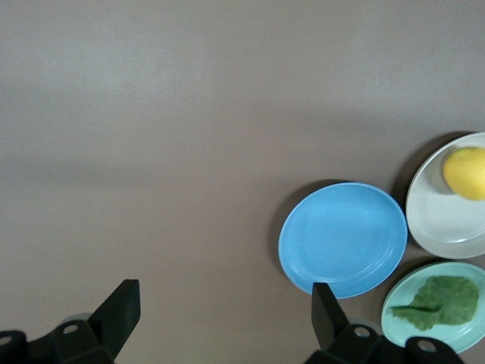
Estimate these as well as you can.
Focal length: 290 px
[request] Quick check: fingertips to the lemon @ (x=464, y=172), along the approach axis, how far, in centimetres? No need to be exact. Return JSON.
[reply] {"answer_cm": 23}
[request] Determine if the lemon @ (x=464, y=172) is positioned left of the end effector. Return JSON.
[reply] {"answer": false}
